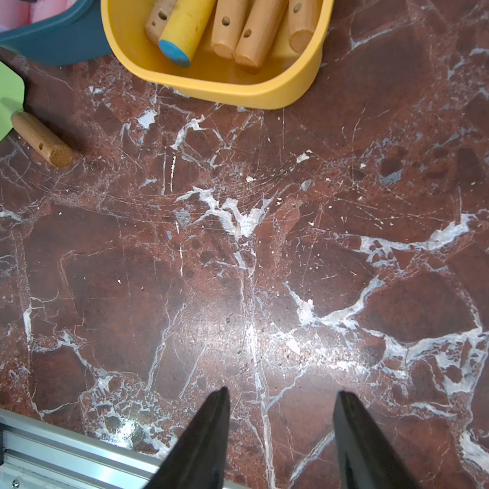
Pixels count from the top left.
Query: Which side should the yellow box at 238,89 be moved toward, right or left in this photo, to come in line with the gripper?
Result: right
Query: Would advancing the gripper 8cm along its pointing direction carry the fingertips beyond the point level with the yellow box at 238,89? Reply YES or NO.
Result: NO
